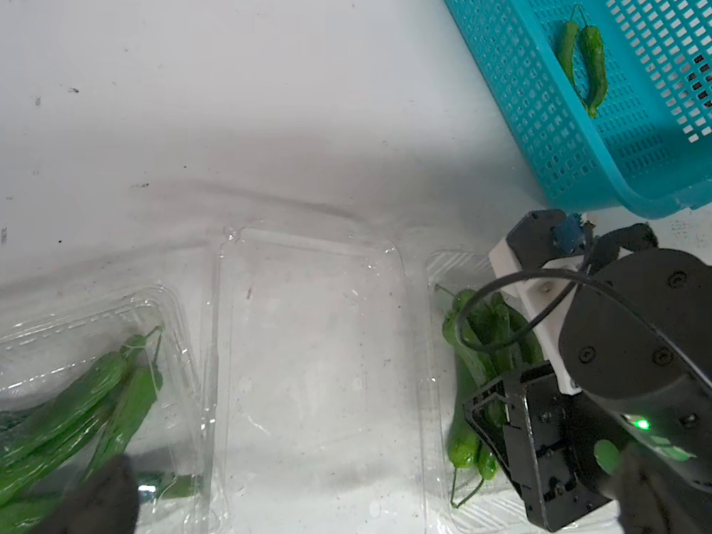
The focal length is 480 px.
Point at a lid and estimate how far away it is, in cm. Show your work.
Pixel: (316, 486)
Edge pixels: (213, 408), (419, 423)
Apparent size = sqrt((419 - 213)^2 + (423 - 408)^2) = 207 px
Actual size: about 14.1 cm
Distance from the camera = focal length * actual size / apparent size = 480 * 14.1 / 207 = 32.7 cm
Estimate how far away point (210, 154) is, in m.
0.367
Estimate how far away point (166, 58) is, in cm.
38.6
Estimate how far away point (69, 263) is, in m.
0.313
